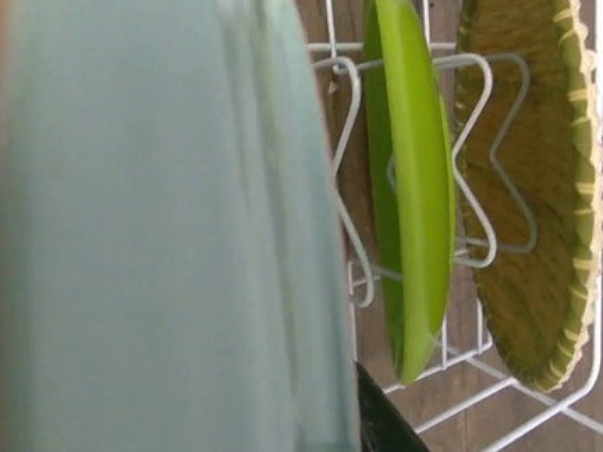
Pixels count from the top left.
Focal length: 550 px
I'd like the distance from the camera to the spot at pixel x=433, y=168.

~0.146 metres.

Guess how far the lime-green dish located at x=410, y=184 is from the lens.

~0.140 metres.

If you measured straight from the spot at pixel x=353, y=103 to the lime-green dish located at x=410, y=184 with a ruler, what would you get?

~0.130 metres.

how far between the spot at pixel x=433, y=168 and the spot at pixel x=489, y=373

~0.257 metres.

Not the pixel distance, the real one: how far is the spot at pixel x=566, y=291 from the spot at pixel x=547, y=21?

~0.077 metres.

